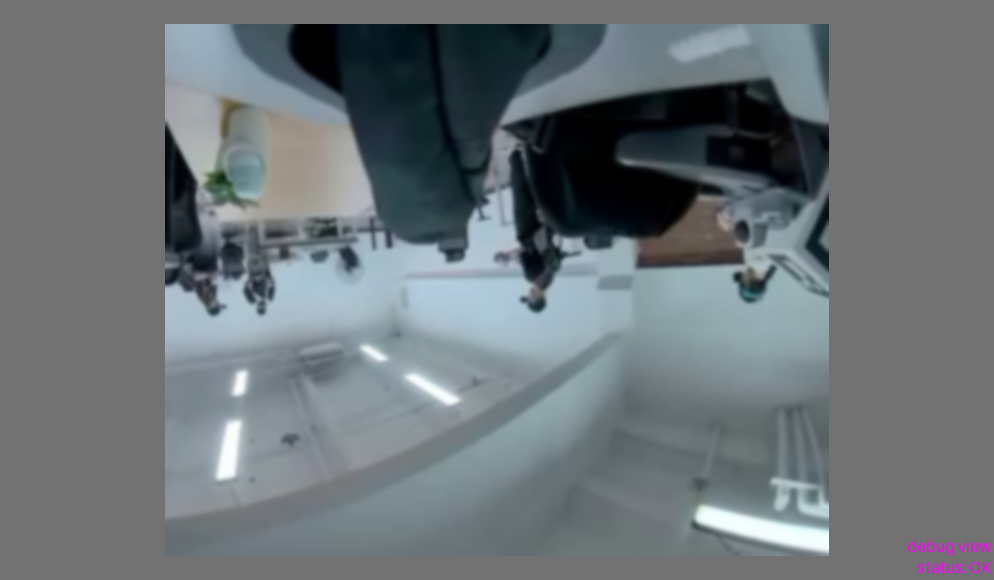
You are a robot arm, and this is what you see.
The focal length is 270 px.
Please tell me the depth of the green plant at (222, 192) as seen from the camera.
~39 centimetres.
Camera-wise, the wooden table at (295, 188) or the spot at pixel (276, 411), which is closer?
The wooden table at (295, 188).
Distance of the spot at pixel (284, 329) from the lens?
~497 centimetres.
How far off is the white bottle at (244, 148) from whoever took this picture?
~33 centimetres.
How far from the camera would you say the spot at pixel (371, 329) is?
~630 centimetres.
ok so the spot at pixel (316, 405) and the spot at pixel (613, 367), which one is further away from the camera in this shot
The spot at pixel (316, 405).
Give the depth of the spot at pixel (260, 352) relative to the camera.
~458 centimetres.
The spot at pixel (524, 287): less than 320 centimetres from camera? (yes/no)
No.
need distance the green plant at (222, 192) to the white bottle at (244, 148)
~17 centimetres.
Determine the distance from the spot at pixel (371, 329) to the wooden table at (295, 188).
~607 centimetres.
